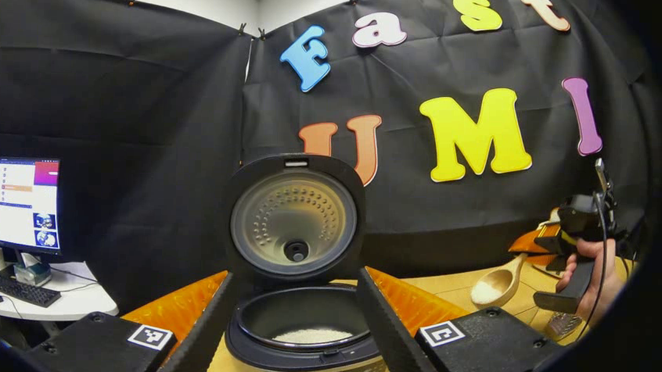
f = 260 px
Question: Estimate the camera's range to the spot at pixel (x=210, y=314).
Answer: 9.3 centimetres

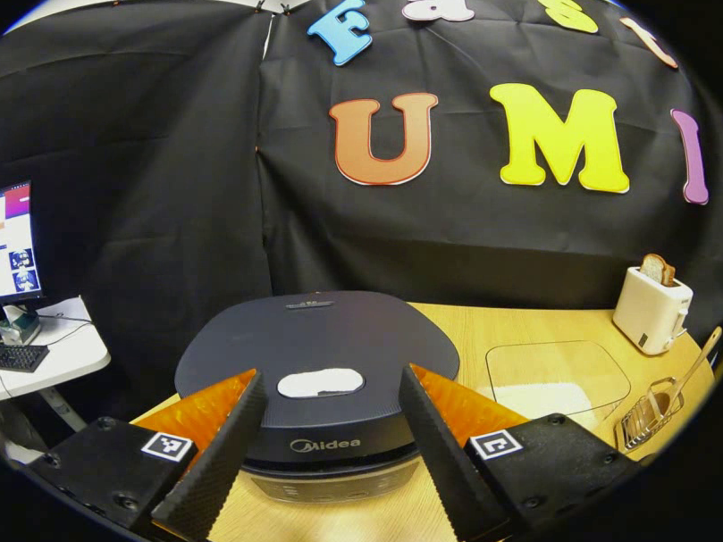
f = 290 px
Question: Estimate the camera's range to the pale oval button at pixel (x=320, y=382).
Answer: 16.7 centimetres

